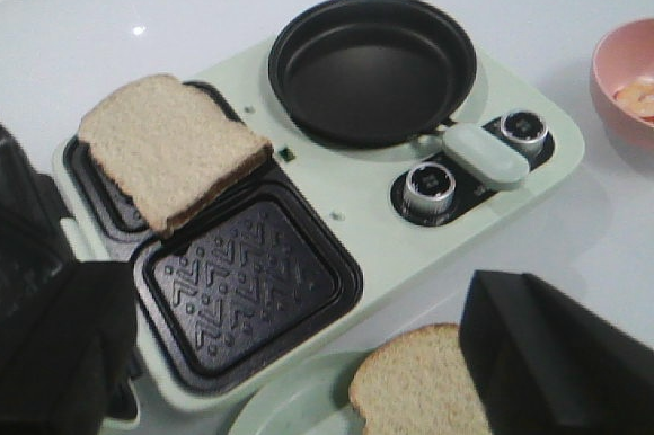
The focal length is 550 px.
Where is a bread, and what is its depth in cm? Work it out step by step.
Position in the image: (159, 135)
Edge pixels: (117, 185), (216, 103)
Size in pixels = sqrt((216 - 117)^2 + (185 - 103)^2) = 129 px
Actual size: about 9.8 cm
Distance from the camera = focal length * actual size / size in pixels = 550 * 9.8 / 129 = 41.8 cm
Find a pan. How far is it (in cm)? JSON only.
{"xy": [372, 70], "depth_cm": 46.8}
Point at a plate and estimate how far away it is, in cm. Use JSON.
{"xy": [299, 425], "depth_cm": 36.2}
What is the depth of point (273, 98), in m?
0.46
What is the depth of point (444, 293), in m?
0.41
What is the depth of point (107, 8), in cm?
63.5
